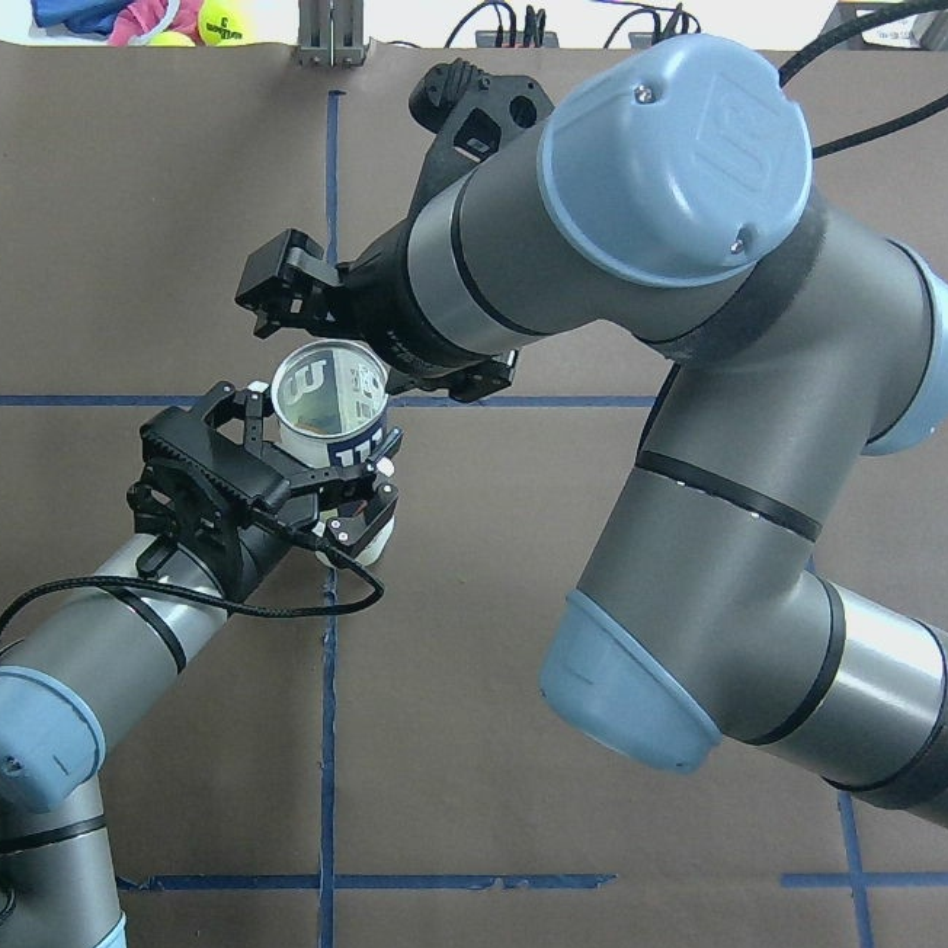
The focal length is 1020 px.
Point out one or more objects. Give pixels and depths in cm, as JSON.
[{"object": "aluminium frame post", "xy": [330, 32], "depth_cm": 99.2}, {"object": "spare tennis ball on desk", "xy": [218, 22], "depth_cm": 112.6}, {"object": "blue cloth", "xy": [90, 19], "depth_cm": 117.1}, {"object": "pink cloth", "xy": [140, 18], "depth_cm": 116.3}]
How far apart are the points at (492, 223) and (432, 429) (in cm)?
51.9
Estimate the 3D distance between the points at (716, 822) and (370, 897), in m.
0.270
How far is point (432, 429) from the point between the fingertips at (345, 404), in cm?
20.7
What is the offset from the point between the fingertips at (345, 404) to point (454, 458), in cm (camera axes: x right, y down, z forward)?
9.3, 2.5, 18.4
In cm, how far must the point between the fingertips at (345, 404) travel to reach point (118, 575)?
21.5
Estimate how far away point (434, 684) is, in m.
0.807
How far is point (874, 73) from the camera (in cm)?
103.2
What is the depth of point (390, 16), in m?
1.195
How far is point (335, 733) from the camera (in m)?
0.794
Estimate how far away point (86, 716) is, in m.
0.519
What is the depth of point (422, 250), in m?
0.422
